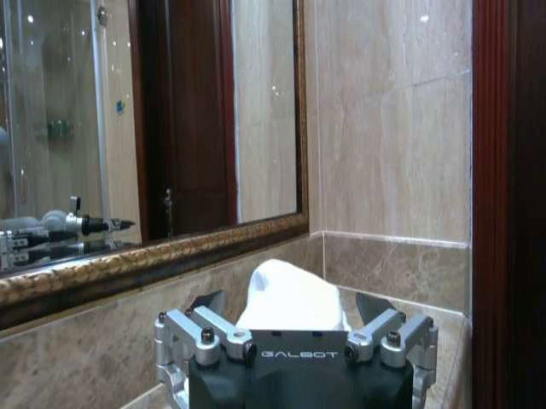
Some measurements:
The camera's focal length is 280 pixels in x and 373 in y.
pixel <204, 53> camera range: 1.2 m
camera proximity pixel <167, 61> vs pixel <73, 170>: pixel <167, 61>
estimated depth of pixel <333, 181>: 0.8 m
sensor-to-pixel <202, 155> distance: 1.3 m
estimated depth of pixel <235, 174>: 1.0 m
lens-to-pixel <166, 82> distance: 1.4 m
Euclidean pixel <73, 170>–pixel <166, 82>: 0.9 m
